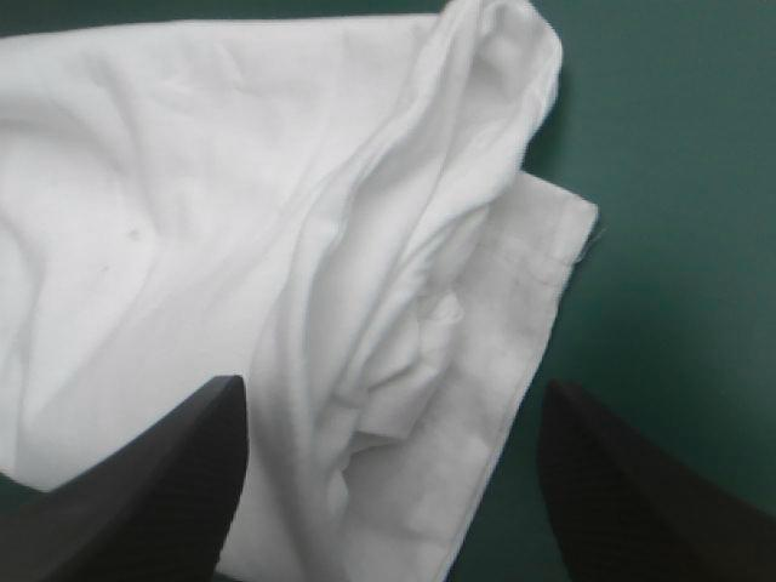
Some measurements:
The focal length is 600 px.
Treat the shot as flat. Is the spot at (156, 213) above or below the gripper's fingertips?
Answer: above
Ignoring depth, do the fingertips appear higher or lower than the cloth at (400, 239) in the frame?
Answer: lower
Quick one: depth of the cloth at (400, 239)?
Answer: 152 millimeters
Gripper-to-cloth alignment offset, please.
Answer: right by 2 millimeters and up by 25 millimeters
